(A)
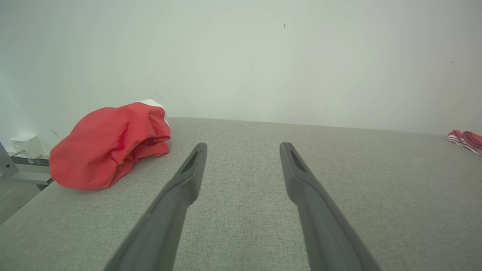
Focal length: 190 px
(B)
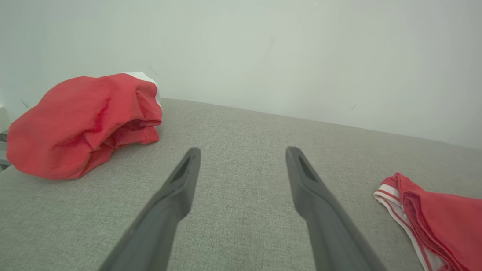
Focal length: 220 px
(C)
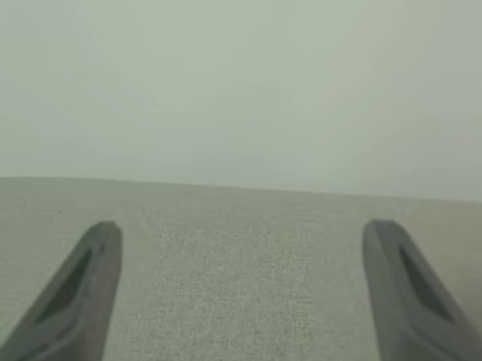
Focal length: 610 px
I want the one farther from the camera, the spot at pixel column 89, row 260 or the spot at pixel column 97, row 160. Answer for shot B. The spot at pixel column 97, row 160
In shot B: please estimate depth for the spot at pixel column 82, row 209 Approx. 0.207 metres
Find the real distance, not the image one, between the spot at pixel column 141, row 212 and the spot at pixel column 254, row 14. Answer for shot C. Approx. 0.251 metres
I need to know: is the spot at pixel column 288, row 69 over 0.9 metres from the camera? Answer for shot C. No
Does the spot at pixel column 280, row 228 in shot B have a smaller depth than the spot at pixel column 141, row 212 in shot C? Yes
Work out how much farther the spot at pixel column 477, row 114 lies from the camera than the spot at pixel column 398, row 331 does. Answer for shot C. Approx. 0.545 metres
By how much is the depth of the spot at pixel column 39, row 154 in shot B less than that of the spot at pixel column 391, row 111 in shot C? 0.415 metres
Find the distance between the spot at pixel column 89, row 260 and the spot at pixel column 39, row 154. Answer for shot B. Approx. 0.128 metres
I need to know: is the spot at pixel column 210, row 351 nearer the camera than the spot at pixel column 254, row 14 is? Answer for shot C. Yes
